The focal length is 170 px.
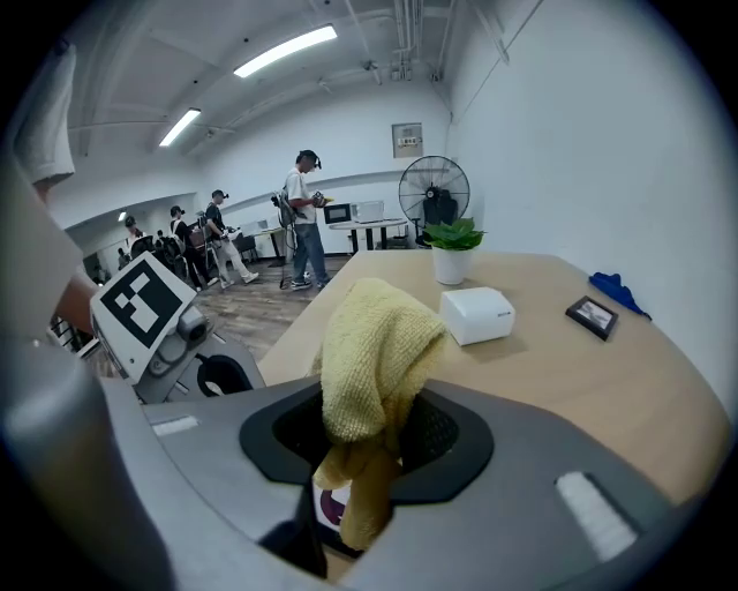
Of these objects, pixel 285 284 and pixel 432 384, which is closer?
pixel 432 384

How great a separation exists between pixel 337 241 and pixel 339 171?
1.27 metres

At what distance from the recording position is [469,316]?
8.94 inches

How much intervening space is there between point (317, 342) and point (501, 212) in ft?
5.23

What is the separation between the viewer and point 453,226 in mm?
397

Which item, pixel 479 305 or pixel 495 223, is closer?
pixel 479 305

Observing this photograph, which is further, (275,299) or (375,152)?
(375,152)

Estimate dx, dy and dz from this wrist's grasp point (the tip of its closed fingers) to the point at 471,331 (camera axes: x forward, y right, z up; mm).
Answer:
(124, 156, -9)

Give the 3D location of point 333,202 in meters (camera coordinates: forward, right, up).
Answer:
(2.902, -0.637, 1.563)

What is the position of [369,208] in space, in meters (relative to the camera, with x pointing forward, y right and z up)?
(1.873, 0.003, 0.925)

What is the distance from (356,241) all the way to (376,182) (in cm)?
117.7

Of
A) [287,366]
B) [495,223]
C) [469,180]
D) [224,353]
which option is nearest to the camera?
[224,353]

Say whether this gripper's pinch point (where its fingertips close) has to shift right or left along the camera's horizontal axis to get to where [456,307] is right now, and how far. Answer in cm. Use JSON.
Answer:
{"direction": "right", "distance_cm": 14.1}

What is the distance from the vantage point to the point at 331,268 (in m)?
2.83

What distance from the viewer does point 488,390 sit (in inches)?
6.80

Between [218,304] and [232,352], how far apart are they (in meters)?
2.81

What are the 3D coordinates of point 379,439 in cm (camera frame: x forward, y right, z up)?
(7.5, 0.6, -7.9)

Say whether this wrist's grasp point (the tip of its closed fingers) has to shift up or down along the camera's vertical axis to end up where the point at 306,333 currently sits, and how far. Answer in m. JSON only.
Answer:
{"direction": "down", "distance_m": 0.029}

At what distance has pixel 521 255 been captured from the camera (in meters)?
0.63

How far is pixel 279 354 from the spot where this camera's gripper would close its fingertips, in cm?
21.9

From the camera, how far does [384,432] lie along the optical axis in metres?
0.08

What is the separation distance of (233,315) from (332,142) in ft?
9.88

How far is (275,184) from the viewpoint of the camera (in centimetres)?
288.1

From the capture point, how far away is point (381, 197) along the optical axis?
2720mm

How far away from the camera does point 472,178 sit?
63.61 inches

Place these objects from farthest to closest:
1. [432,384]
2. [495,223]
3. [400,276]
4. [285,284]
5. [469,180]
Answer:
1. [285,284]
2. [469,180]
3. [495,223]
4. [400,276]
5. [432,384]

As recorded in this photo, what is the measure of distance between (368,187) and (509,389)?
10.217 feet
